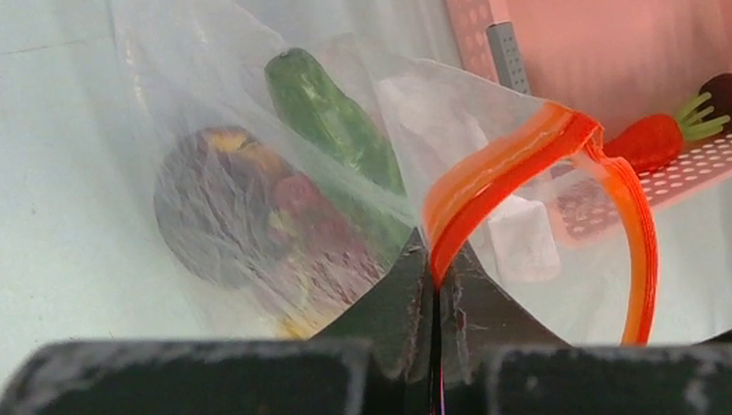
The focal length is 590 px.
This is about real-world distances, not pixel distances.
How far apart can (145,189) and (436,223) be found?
278 millimetres

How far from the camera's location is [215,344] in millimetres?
37

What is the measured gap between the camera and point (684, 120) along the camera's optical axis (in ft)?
1.472

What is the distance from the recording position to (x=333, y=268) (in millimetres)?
326

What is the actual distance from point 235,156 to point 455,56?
0.549ft

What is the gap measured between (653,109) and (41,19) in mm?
432

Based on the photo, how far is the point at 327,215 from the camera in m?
0.331

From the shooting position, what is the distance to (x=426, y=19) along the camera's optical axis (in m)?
0.398

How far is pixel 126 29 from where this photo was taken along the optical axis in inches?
13.62

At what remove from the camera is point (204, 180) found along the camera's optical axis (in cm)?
35.0

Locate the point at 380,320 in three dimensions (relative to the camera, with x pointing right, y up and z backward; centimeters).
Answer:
(0.2, -1.7, -8.9)

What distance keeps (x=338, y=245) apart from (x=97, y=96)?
15.8 cm

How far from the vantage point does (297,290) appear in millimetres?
340

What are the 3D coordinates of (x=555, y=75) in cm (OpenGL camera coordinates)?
(14.5, 10.1, -43.1)

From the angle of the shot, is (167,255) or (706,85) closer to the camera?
(167,255)

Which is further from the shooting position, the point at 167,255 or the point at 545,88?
the point at 545,88

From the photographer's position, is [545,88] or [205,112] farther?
[545,88]

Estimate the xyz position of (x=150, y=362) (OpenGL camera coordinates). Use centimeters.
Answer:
(-1.2, -0.9, -3.6)

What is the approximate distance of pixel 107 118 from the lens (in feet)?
1.139

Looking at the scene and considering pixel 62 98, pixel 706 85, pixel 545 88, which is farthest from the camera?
pixel 706 85

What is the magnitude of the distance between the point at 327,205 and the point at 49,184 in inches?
5.88

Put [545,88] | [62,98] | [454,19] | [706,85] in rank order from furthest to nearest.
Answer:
1. [706,85]
2. [545,88]
3. [454,19]
4. [62,98]

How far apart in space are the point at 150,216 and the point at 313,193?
0.097 m
